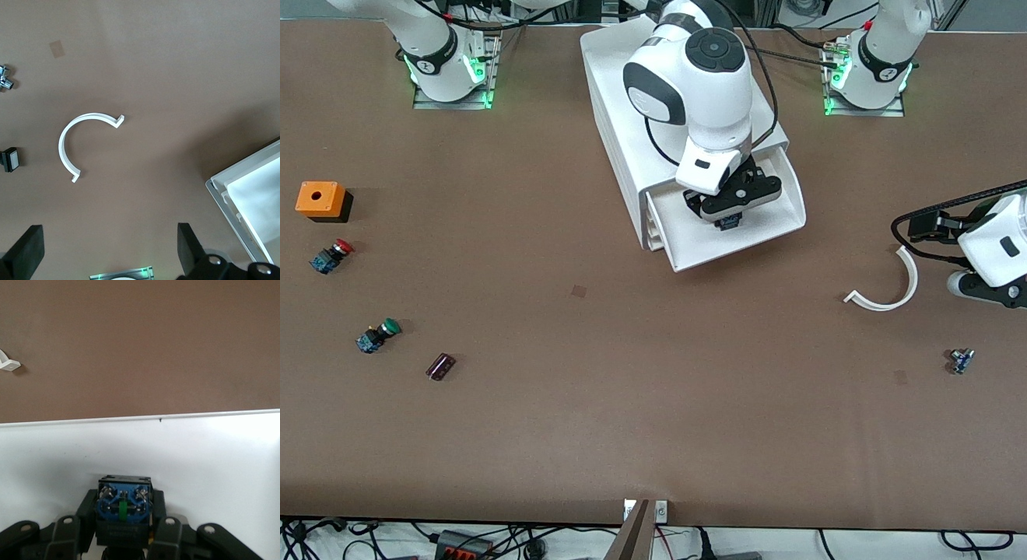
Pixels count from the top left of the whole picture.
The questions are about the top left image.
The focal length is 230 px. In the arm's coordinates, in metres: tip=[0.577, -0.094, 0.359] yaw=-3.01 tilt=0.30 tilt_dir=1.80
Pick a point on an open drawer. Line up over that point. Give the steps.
Open drawer: pixel (263, 199)
Where the gripper would land: (115, 108)
Error right in the image: about 0.281 m
Error up in the image: about -0.151 m
Image right, in the arm's axes = (cos(yaw), sin(yaw)) = (cos(-3.01), sin(-3.01)) = (-0.991, -0.131)
Image up, in the arm's axes = (-sin(yaw), cos(yaw)) = (0.131, -0.991)
Move = error right * image right + error up * image up = 0.281 * (-0.991, -0.131) + (-0.151) * (0.131, -0.991) = (-0.298, 0.113) m
Target = tip + move = (0.577, -0.094) + (-0.298, 0.113) = (0.279, 0.019) m
Distance to move = sqrt((-0.298)^2 + 0.113^2) = 0.319 m
Lined up before moving (within 0.02 m)? 0.319 >= 0.02, so no
